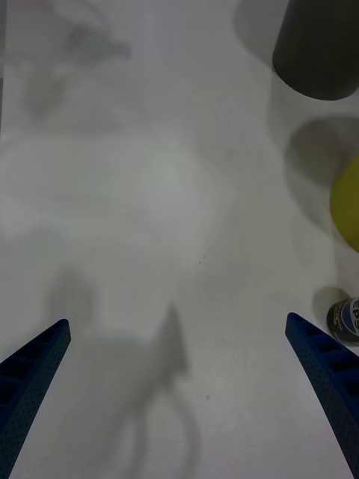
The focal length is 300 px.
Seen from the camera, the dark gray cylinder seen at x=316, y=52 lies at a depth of 16.0 in.
